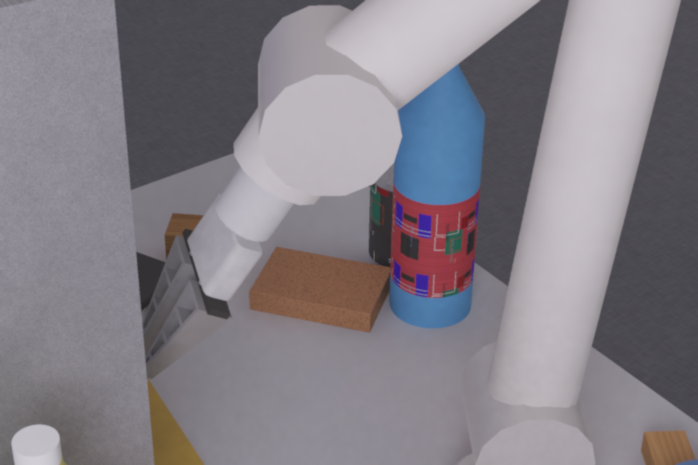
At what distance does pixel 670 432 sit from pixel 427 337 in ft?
0.91

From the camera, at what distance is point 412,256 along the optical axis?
4.922 ft

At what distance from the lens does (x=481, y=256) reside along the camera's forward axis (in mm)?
3044

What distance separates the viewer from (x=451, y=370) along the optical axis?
148.7 centimetres

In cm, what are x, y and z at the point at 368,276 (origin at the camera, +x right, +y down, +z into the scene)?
(2.1, 4.7, 157.7)

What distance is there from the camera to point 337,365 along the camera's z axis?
1.49 metres

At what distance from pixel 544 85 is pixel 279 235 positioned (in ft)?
6.84

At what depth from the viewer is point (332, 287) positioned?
156.0 centimetres

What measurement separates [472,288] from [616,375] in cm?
20.0

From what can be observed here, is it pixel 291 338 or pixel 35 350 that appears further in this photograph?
pixel 291 338

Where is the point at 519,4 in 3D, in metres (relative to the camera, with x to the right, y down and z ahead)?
(0.115, -0.154, 0.993)

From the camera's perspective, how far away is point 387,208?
1582 mm

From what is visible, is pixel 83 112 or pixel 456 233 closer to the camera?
pixel 83 112

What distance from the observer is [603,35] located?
100.9 cm

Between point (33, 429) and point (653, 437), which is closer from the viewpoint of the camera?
point (33, 429)

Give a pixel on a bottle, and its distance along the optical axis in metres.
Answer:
[436, 203], 1.456 metres

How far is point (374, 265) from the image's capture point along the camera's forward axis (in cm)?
159.3

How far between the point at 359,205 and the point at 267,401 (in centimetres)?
36.4
